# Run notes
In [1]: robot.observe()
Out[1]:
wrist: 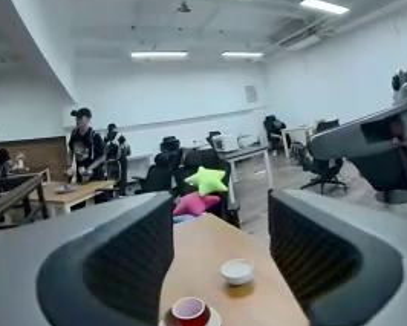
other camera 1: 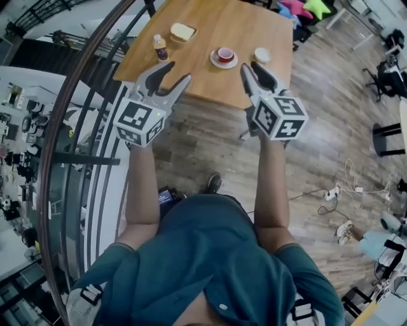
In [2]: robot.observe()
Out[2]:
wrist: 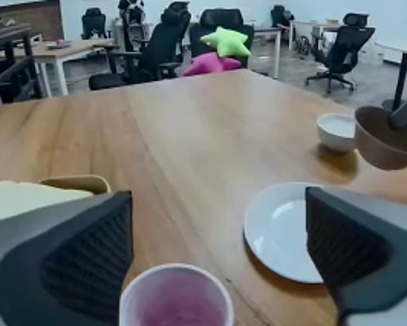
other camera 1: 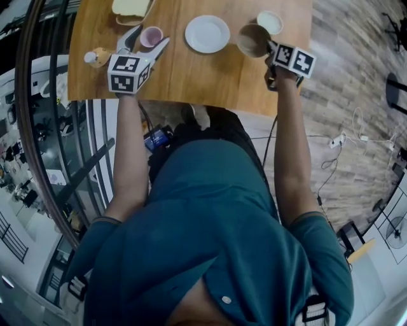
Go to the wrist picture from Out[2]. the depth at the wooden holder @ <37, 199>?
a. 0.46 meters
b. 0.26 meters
b

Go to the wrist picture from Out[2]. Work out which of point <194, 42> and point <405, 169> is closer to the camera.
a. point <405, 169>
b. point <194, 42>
a

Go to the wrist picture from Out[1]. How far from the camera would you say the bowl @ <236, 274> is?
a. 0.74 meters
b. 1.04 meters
a

